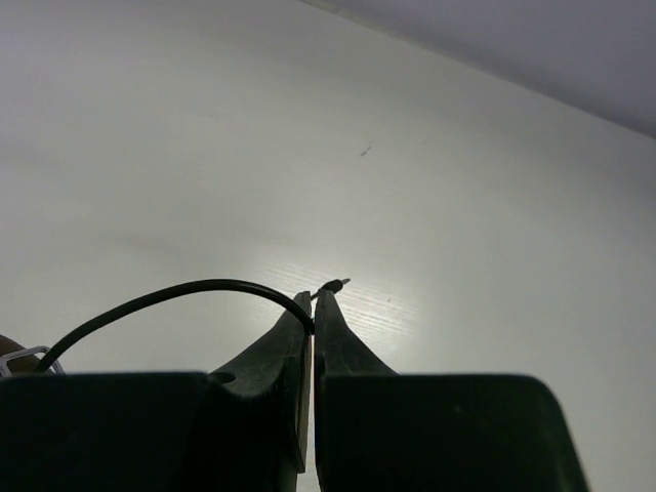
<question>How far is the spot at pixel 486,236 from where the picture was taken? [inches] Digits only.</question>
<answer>18.1</answer>
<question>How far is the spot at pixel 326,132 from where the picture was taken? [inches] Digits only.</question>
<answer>17.9</answer>
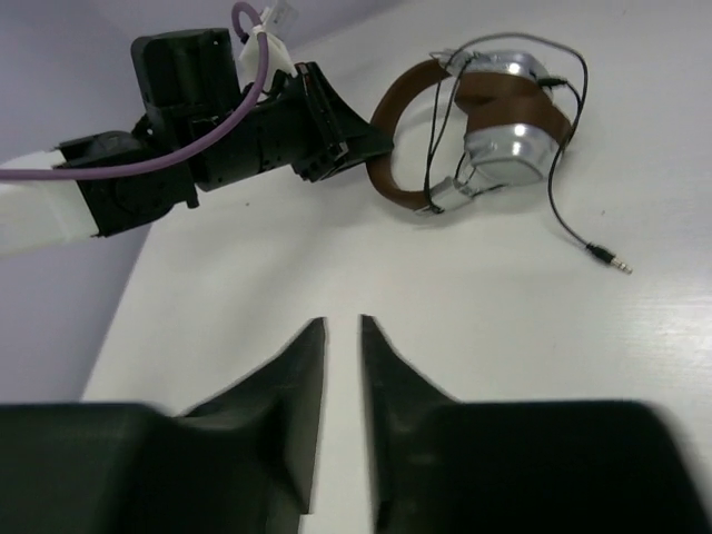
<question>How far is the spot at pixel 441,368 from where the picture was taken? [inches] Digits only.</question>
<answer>13.8</answer>
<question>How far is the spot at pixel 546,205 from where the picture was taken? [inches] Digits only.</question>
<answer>13.9</answer>
